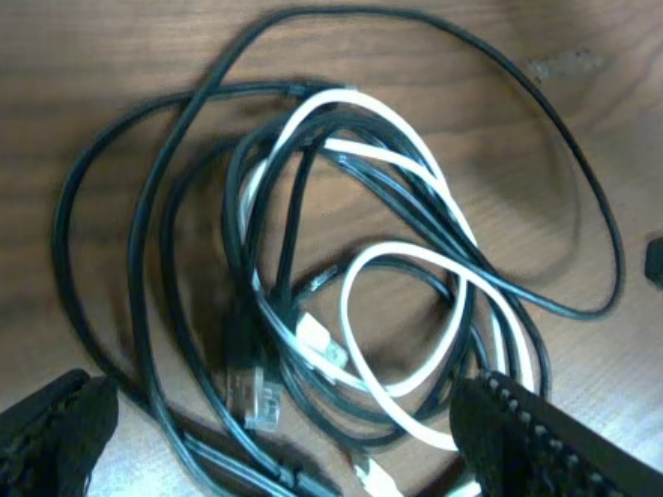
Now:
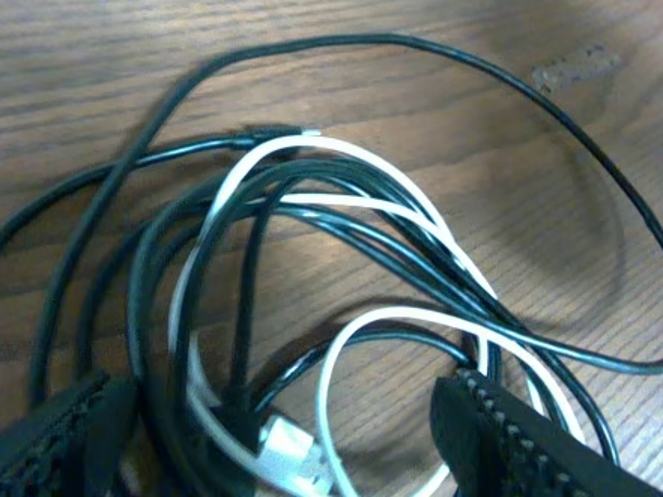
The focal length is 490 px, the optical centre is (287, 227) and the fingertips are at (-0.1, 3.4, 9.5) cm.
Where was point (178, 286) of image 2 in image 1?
[242, 201]
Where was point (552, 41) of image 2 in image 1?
[549, 38]
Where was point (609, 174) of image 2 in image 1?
[577, 162]
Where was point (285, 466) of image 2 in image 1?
[313, 348]
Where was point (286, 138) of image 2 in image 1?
[333, 92]
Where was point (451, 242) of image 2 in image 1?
[449, 199]
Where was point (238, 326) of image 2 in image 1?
[285, 242]
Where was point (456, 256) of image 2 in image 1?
[451, 210]
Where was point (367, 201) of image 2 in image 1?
[388, 155]
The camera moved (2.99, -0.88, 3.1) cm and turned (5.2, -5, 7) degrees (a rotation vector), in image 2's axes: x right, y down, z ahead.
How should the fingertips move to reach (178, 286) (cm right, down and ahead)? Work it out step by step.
Same point in image 1: (242, 201)
Lens distortion: small
With the camera's turn undone = (242, 201) rotated by (-5.2, 5, -7) degrees = (285, 248)
Shift in x = 285 − 178 = 107 px
Pixels from centre = 285 − 287 = -2 px
Depth = (focal length × move right − pixels from centre × move ahead) / shift = (490 × 2.99 − (-2) × 3.1) / 107 = (1465.1 − (-6.2)) / 107 = 1471.3 / 107 = 13.8 cm
Right of the camera = (x − centre x) × depth / focal length = (178 − 287) × 13.8 / 490 = -3.1 cm
Down from the camera = (y − centre y) × depth / focal length = (286 − 227) × 13.8 / 490 = 1.7 cm
From the fingertips = (right, down, depth) − fingertips = (-3.1, 1.7, 13.8) − (-0.1, 3.4, 9.5) = (-3.0, -1.7, 4.3) cm
Would closing now pinch that exact spot? no
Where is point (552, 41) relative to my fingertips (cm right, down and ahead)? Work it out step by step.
Same point in image 1: (549, 38)
Lens distortion: small
With the camera's turn undone = (549, 38) rotated by (-5.2, 5, -7) degrees = (573, 46)
Shift in x = 573 − 552 = 21 px
Pixels from centre = 573 − 287 = 286 px
Depth = (focal length × move right − pixels from centre × move ahead) / shift = (490 × 2.99 − 286 × 3.1) / 21 = (1465.1 − 886.6) / 21 = 578.5 / 21 = 27.5 cm
Right of the camera ≈ 15.0 cm
Down from the camera ≈ -10.6 cm
From the fingertips = (right, down, depth) − fingertips = (15.0, -10.6, 27.5) − (-0.1, 3.4, 9.5) = (15.1, -14.0, 18.0) cm
Would closing now pinch that exact spot? no
